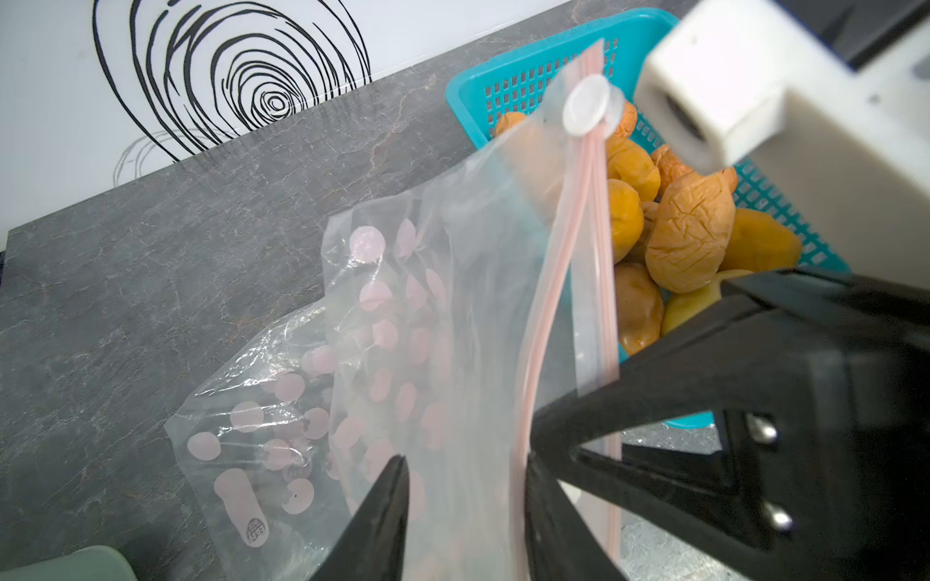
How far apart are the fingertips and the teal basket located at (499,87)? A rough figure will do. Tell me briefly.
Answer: The fingertips are 0.36 m from the teal basket.
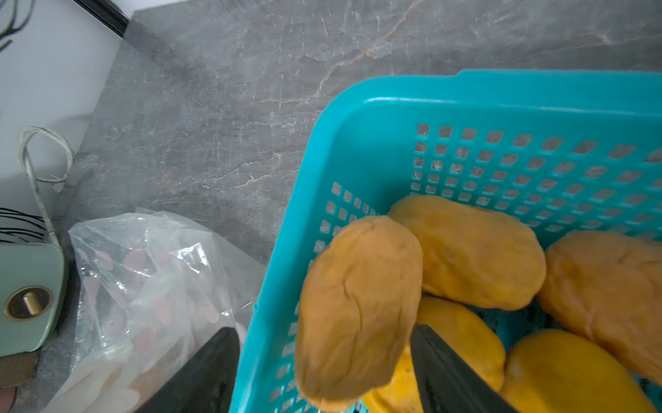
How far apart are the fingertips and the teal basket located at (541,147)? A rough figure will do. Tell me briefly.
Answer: The fingertips are 0.12 m from the teal basket.
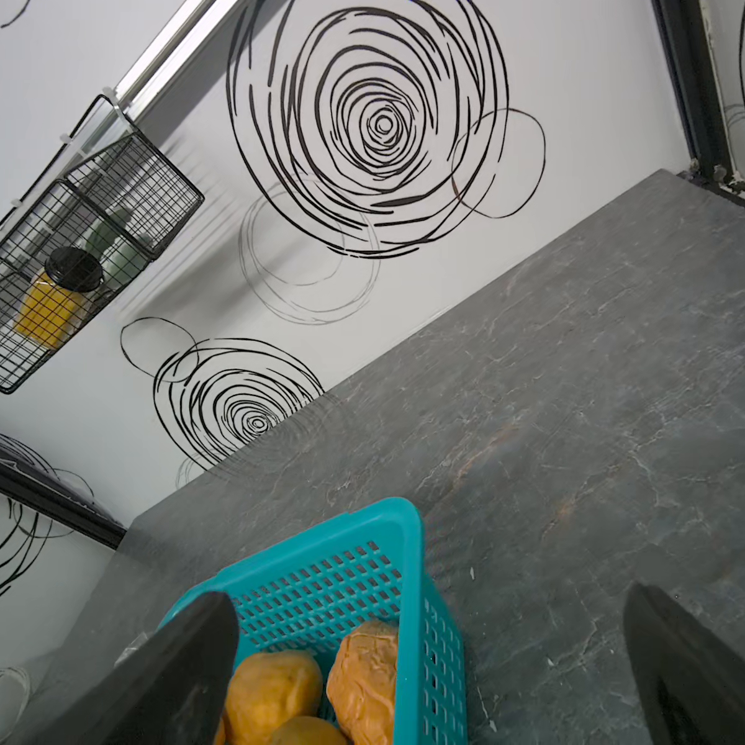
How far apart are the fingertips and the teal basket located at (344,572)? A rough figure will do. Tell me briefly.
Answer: The fingertips are 0.23 m from the teal basket.
